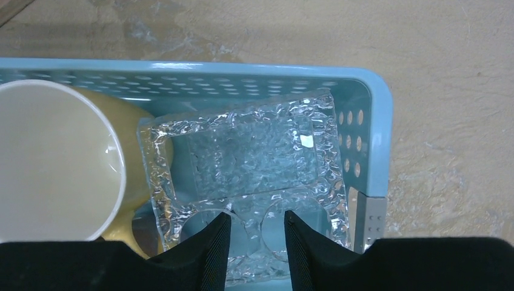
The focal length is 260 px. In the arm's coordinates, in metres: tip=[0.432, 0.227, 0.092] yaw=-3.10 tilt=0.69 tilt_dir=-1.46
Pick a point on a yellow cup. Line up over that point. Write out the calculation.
Yellow cup: at (74, 186)
Spot straight below the gripper: (263, 187)
Gap right in the picture ≈ -0.099 m
Gap up in the picture ≈ 0.016 m
Picture right, in the arm's axes = (cos(yaw), sin(yaw)) = (cos(-3.10), sin(-3.10)) = (-0.999, -0.042)
Picture up, in the arm's axes = (-sin(yaw), cos(yaw)) = (0.042, -0.999)
Move = gap right * picture right + gap up * picture up = -0.099 * (-0.999, -0.042) + 0.016 * (0.042, -0.999) = (0.100, -0.012) m
Target = tip + move = (0.432, 0.227) + (0.100, -0.012) = (0.532, 0.215) m
Distance to move = sqrt(0.100^2 + (-0.012)^2) = 0.101 m
Lined up before the move (within 0.02 m)? 0.101 >= 0.02, so no
